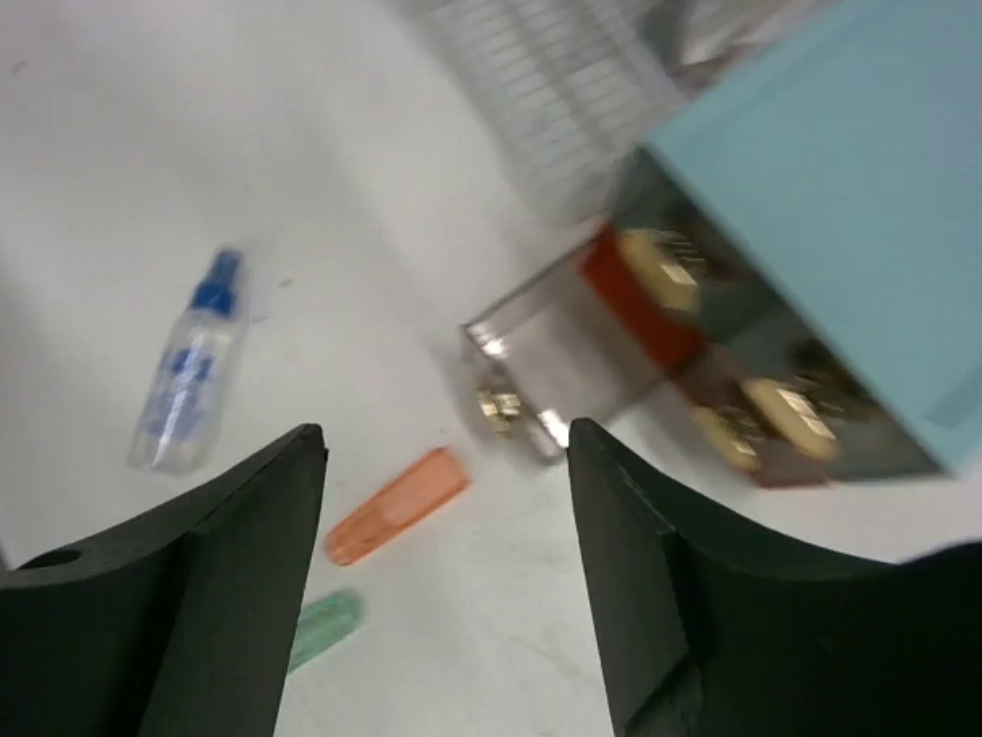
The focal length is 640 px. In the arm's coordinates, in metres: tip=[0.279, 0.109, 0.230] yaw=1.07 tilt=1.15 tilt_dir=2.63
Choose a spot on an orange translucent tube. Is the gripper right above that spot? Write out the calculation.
Orange translucent tube: pixel (438, 477)
Where the gripper would land: (448, 492)
Offset right in the image ~ -0.006 m
Offset up in the image ~ 0.008 m
Image right, in the arm's axes = (cos(yaw), sin(yaw)) = (cos(1.07), sin(1.07)) = (0.480, 0.877)
Image up, in the arm's axes = (-sin(yaw), cos(yaw)) = (-0.877, 0.480)
Move = offset right * image right + offset up * image up = -0.006 * (0.480, 0.877) + 0.008 * (-0.877, 0.480) = (-0.010, -0.001) m
Goal = tip + move = (0.279, 0.109) + (-0.010, -0.001) = (0.269, 0.108) m
Length of the move = sqrt((-0.010)**2 + (-0.001)**2) = 0.010 m
Lined up (within 0.02 m)? 0.010 < 0.02, so yes
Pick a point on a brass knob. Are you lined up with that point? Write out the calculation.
Brass knob: pixel (667, 264)
Where the gripper would land: (448, 492)
Offset right in the image ~ 0.091 m
Offset up in the image ~ 0.085 m
Image right, in the arm's axes = (cos(yaw), sin(yaw)) = (cos(1.07), sin(1.07)) = (0.480, 0.877)
Image up, in the arm's axes = (-sin(yaw), cos(yaw)) = (-0.877, 0.480)
Move = offset right * image right + offset up * image up = 0.091 * (0.480, 0.877) + 0.085 * (-0.877, 0.480) = (-0.031, 0.121) m
Goal = tip + move = (0.279, 0.109) + (-0.031, 0.121) = (0.248, 0.230) m
Length of the move = sqrt((-0.031)**2 + 0.121**2) = 0.125 m
Lined up (within 0.02 m)? 0.125 >= 0.02, so no
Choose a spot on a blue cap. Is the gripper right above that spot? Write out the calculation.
Blue cap: pixel (215, 293)
Where the gripper would land: (448, 492)
Offset right in the image ~ -0.132 m
Offset up in the image ~ 0.111 m
Image right, in the arm's axes = (cos(yaw), sin(yaw)) = (cos(1.07), sin(1.07)) = (0.480, 0.877)
Image up, in the arm's axes = (-sin(yaw), cos(yaw)) = (-0.877, 0.480)
Move = offset right * image right + offset up * image up = -0.132 * (0.480, 0.877) + 0.111 * (-0.877, 0.480) = (-0.161, -0.062) m
Goal = tip + move = (0.279, 0.109) + (-0.161, -0.062) = (0.118, 0.047) m
Length of the move = sqrt((-0.161)**2 + (-0.062)**2) = 0.173 m
Lined up (within 0.02 m)? 0.173 >= 0.02, so no
